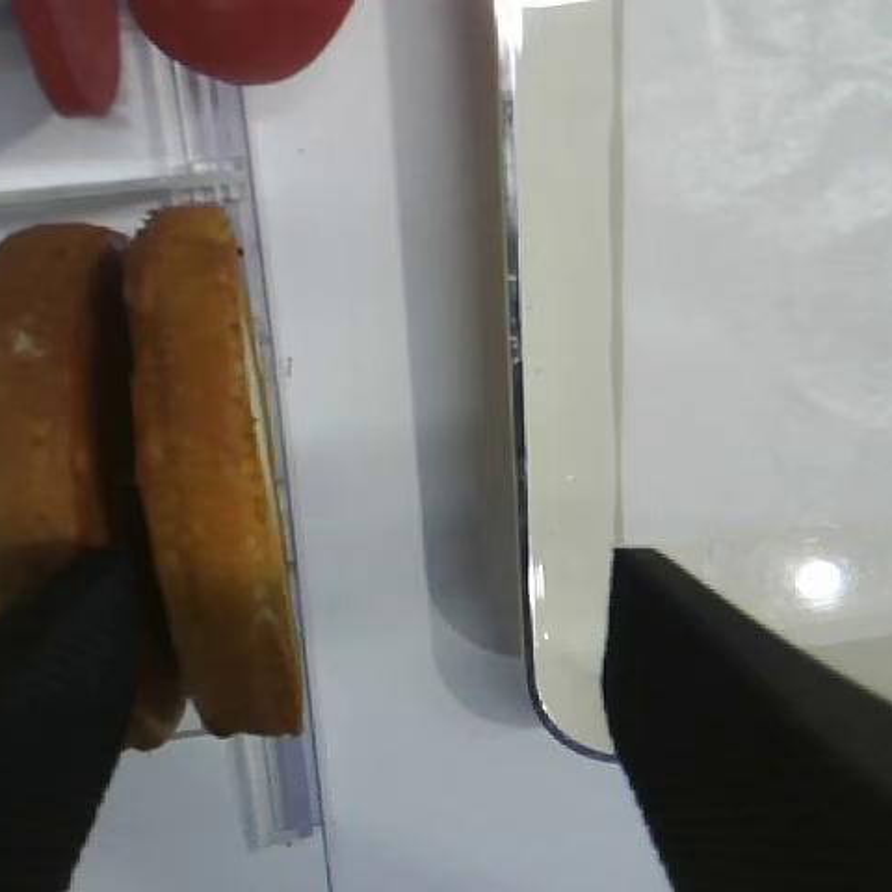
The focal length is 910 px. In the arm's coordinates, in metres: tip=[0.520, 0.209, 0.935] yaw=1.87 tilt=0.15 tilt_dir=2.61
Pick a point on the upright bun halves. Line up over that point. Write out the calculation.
Upright bun halves: at (210, 476)
Where the gripper would land: (317, 394)
Offset right in the picture: about -0.022 m
Offset up in the picture: about 0.015 m (measured in the arm's xy plane; from this camera angle, the point appears below the landing spot)
Picture right, in the arm's axes = (cos(yaw), sin(yaw)) = (cos(1.87), sin(1.87)) = (-0.295, 0.956)
Picture up, in the arm's axes = (-sin(yaw), cos(yaw)) = (-0.956, -0.295)
Move = offset right * picture right + offset up * picture up = -0.022 * (-0.295, 0.956) + 0.015 * (-0.956, -0.295) = (-0.008, -0.025) m
New position = tip + move = (0.520, 0.209) + (-0.008, -0.025) = (0.512, 0.184) m
Length of the move = sqrt((-0.008)^2 + (-0.025)^2) = 0.026 m
Lined up before the move (within 0.02 m)? 0.026 >= 0.02, so no
